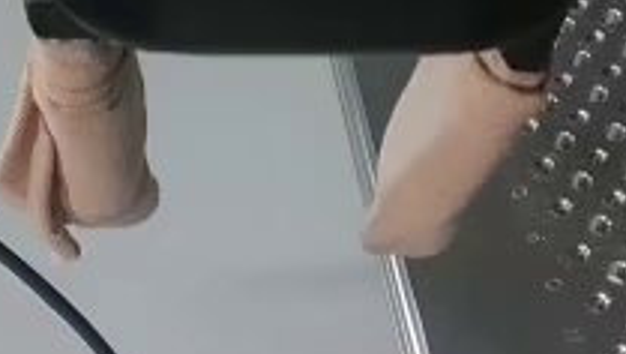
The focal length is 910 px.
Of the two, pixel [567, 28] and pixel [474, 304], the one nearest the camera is pixel [474, 304].
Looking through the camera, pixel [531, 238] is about 13.9 inches away.
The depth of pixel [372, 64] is 16.1 inches.
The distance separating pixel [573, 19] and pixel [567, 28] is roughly 0.2 inches.
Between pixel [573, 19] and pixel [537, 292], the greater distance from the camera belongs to pixel [573, 19].
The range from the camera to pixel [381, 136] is 15.3 inches.
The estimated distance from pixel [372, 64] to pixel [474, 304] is 4.8 inches.
